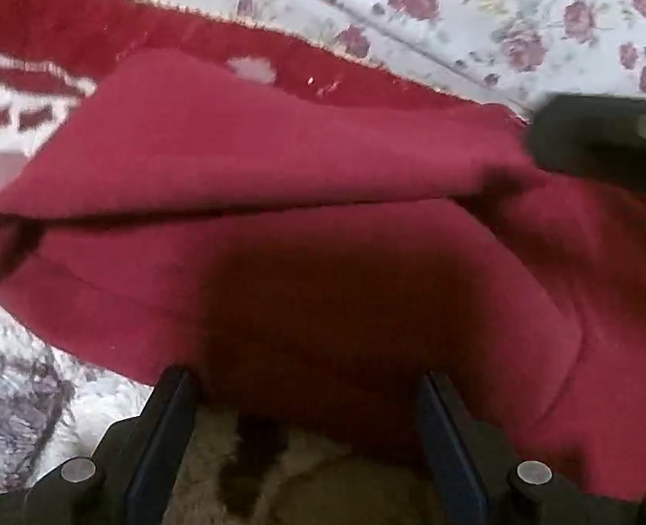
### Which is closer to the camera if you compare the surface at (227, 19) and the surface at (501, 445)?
surface at (501, 445)

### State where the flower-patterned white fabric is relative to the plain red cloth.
The flower-patterned white fabric is behind the plain red cloth, at the top of the view.

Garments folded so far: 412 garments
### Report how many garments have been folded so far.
412 garments

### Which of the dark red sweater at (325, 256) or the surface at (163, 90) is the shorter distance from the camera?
dark red sweater at (325, 256)

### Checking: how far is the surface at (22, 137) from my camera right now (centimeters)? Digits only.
20.2

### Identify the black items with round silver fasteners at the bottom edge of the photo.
Gripper fingers

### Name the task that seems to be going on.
Handling or folding cloth

